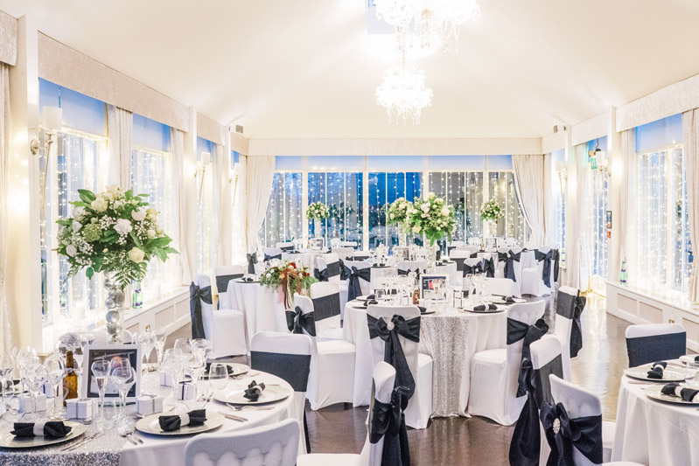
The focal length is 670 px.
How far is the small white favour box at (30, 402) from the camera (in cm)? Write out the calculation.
Edges: (19, 403), (46, 403)
Physical size ≈ 12.0 cm
Size in the image = 46 − 19 = 27 px
Distance = focal length × physical size ÷ size in the image = 670 × 12.0 ÷ 27 = 297.8 cm
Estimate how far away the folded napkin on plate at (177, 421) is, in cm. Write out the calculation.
Edges: (159, 424), (206, 416)
Physical size ≈ 19.9 cm
Size in the image = √((206 − 159)² + (424 − 416)²) = 48 px
Distance = focal length × physical size ÷ size in the image = 670 × 19.9 ÷ 48 = 277.8 cm
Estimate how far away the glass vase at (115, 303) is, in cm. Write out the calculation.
Edges: (109, 273), (112, 342)
Physical size ≈ 37.1 cm
Size in the image = √((112 − 109)² + (342 − 273)²) = 69 px
Distance = focal length × physical size ÷ size in the image = 670 × 37.1 ÷ 69 = 360.2 cm
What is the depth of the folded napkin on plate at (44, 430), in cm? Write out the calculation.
Edges: (12, 430), (71, 429)
Physical size ≈ 23.2 cm
Size in the image = √((71 − 12)² + (430 − 429)²) = 59 px
Distance = focal length × physical size ÷ size in the image = 670 × 23.2 ÷ 59 = 263.5 cm
